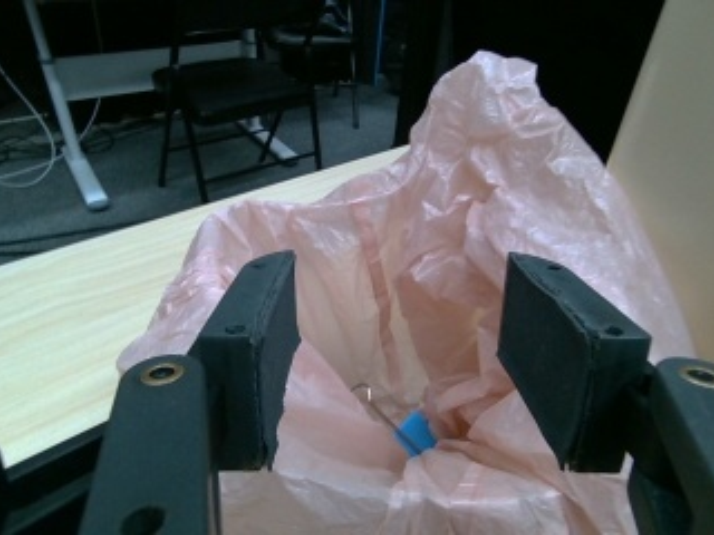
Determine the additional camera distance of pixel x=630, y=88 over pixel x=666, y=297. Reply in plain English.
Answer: Along the depth axis, pixel x=630, y=88 lies beyond pixel x=666, y=297 by 1069 mm.
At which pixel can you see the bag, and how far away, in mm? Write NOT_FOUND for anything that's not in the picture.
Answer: x=422, y=224, 239 mm
